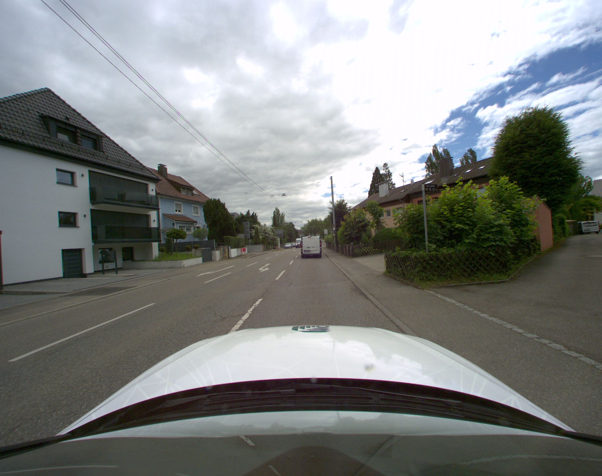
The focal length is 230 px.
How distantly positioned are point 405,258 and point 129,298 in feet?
29.9

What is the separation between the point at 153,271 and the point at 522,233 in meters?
19.6

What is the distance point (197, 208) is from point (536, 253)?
34.2 m

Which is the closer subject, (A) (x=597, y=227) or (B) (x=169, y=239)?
(B) (x=169, y=239)

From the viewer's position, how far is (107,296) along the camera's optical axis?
826cm

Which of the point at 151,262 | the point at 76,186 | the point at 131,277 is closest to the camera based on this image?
the point at 131,277

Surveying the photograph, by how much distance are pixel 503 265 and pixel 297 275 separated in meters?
7.20

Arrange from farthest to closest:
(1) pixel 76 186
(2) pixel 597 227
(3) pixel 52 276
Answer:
(2) pixel 597 227 → (1) pixel 76 186 → (3) pixel 52 276

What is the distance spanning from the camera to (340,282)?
830 cm

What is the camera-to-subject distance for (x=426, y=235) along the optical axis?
290 inches

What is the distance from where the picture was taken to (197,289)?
8.23 metres

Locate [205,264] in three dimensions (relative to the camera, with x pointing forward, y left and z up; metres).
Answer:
(18.62, 7.55, -2.13)

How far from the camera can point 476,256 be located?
660cm

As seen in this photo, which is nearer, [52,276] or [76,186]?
[52,276]

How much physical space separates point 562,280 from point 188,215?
3339 centimetres

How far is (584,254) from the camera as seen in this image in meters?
8.91

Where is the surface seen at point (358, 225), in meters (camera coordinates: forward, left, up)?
(20.52, -5.16, 1.14)

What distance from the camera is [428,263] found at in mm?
6678

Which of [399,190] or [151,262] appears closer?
[151,262]

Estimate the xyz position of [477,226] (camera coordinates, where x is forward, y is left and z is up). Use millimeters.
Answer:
(7032, -5508, 361)

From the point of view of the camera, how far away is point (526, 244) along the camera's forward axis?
8863 millimetres

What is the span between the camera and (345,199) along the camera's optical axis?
26.4 m

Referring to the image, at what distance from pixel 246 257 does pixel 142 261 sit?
9.54 m
